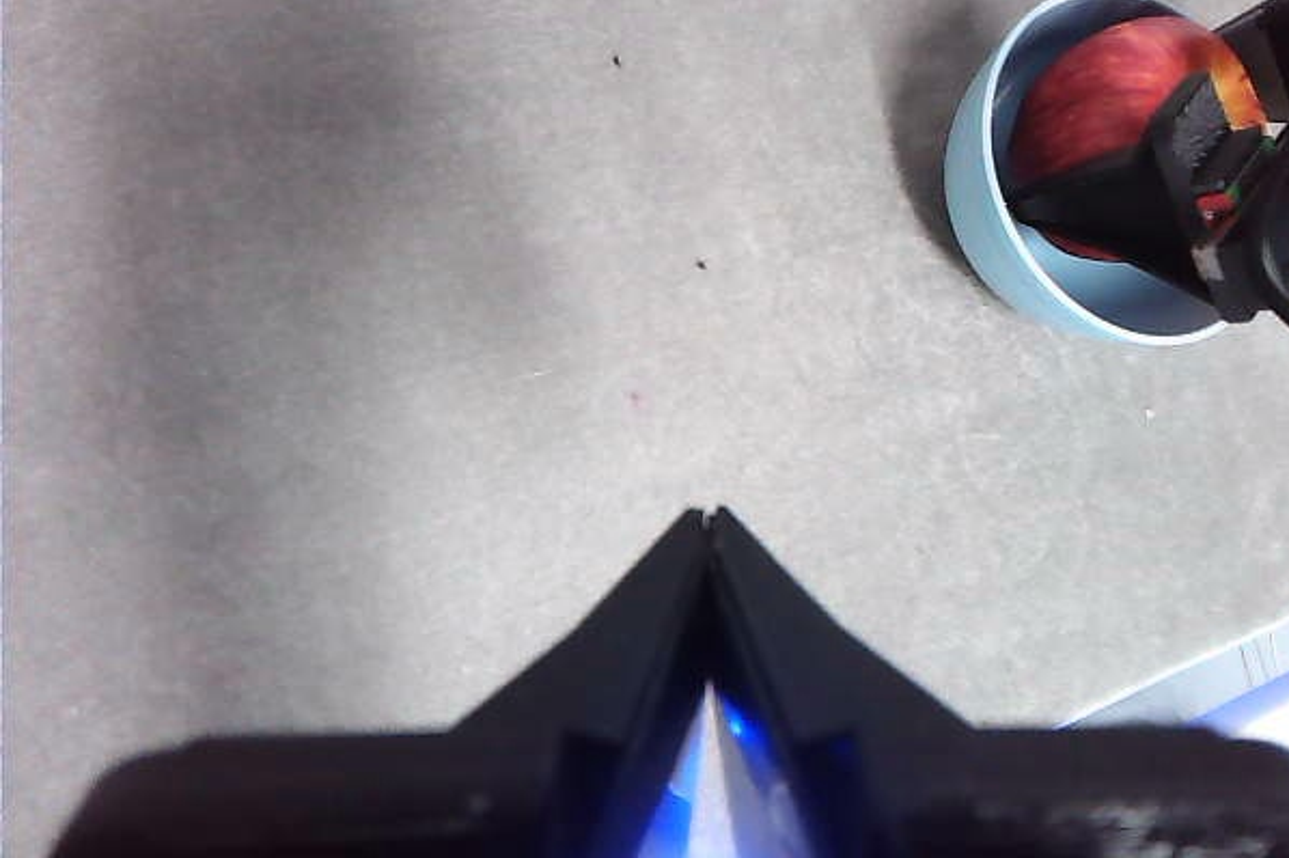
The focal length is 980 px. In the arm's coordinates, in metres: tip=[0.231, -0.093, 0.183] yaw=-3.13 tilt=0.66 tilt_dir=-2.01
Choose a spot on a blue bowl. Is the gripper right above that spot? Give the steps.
Blue bowl: at (1109, 298)
Going straight down, the gripper lands at: (520, 573)
Offset right in the picture ≈ 0.199 m
Offset up in the picture ≈ 0.093 m
Picture right, in the arm's axes = (cos(yaw), sin(yaw)) = (cos(-3.13), sin(-3.13)) = (-1.000, -0.012)
Picture up, in the arm's axes = (-sin(yaw), cos(yaw)) = (0.012, -1.000)
Move = offset right * picture right + offset up * picture up = 0.199 * (-1.000, -0.012) + 0.093 * (0.012, -1.000) = (-0.198, -0.095) m
Target = tip + move = (0.231, -0.093) + (-0.198, -0.095) = (0.033, -0.188) m
Length of the move = sqrt((-0.198)^2 + (-0.095)^2) = 0.220 m
Lined up (within 0.02 m)? 0.220 >= 0.02, so no
